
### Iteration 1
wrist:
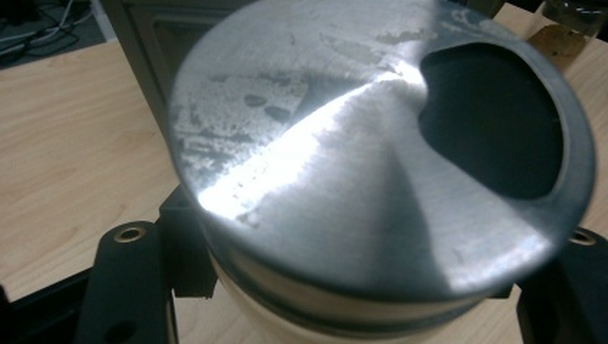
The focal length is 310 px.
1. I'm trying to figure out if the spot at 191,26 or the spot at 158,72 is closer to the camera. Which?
the spot at 191,26

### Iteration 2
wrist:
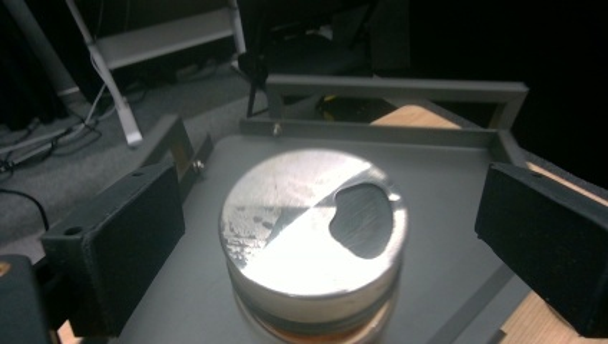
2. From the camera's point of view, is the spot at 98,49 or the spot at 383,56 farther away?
the spot at 98,49
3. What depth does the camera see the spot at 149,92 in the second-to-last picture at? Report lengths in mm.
206 mm
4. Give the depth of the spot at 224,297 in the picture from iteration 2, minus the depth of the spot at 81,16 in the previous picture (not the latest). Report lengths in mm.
-1407 mm
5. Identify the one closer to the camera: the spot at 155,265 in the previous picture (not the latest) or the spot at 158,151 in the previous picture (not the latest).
the spot at 155,265 in the previous picture (not the latest)
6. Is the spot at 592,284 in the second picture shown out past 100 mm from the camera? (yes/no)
no
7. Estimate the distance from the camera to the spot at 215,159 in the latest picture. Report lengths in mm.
417 mm
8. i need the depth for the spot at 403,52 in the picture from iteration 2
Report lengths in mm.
1187 mm
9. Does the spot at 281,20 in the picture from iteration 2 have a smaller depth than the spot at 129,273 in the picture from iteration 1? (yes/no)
no
